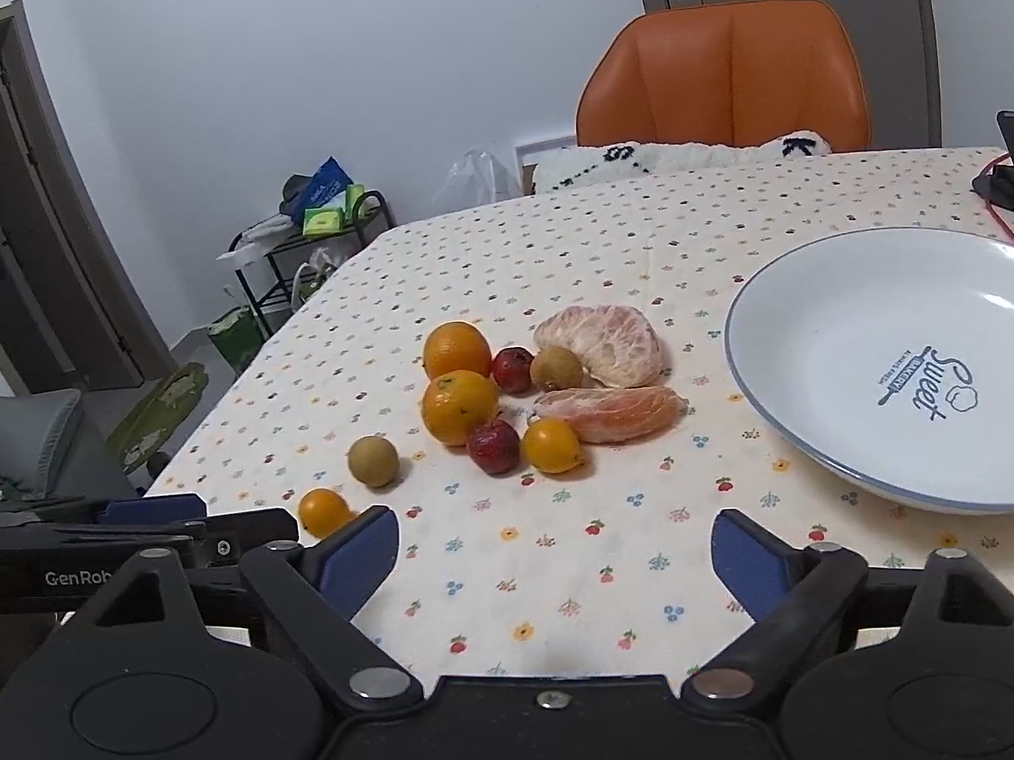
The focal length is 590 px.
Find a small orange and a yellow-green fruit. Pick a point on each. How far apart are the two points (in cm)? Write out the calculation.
Small orange: pixel (455, 347), depth ≈ 31.4 cm
Yellow-green fruit: pixel (372, 457), depth ≈ 27.8 cm
Difference across the image ≈ 6.6 cm
Depth difference = 31.4 − 27.8 = 3.6 cm
Straight-line distance = √(difference across the image² + depth difference²) = √(6.6² + 3.6²) = 7.5 cm
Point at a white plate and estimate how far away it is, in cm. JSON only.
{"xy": [947, 371], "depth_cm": 23.7}
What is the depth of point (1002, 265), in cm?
24.8
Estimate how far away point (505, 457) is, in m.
0.268
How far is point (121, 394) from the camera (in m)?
2.434
